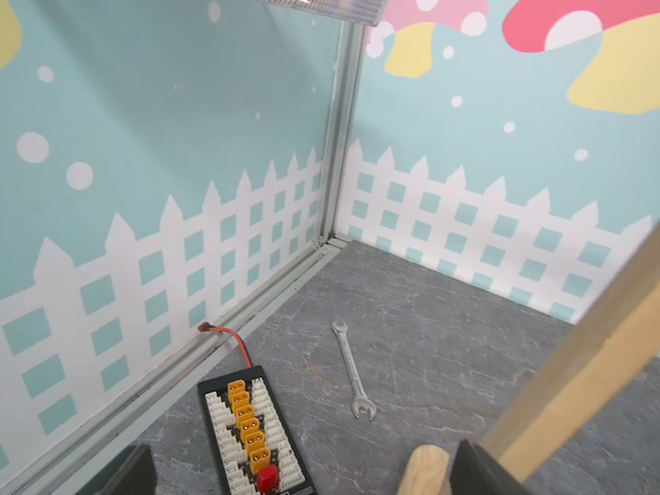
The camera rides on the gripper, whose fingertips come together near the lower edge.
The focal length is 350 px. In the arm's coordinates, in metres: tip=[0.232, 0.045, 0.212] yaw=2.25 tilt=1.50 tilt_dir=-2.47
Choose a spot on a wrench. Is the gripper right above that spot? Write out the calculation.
Wrench: at (359, 404)
Going straight down, the gripper lands: below the picture
Error right in the picture ≈ 0.086 m
Error up in the picture ≈ 0.184 m
Picture right, in the arm's axes = (cos(yaw), sin(yaw)) = (cos(2.25), sin(2.25)) = (-0.628, 0.778)
Picture up, in the arm's axes = (-sin(yaw), cos(yaw)) = (-0.778, -0.628)
Move = error right · picture right + error up · picture up = 0.086 · (-0.628, 0.778) + 0.184 · (-0.778, -0.628) = (-0.197, -0.049) m
New position = tip + move = (0.232, 0.045) + (-0.197, -0.049) = (0.035, -0.004) m
Length of the move = √((-0.197)² + (-0.049)²) = 0.203 m
Lined up (within 0.02 m)? 0.203 ≥ 0.02, so no
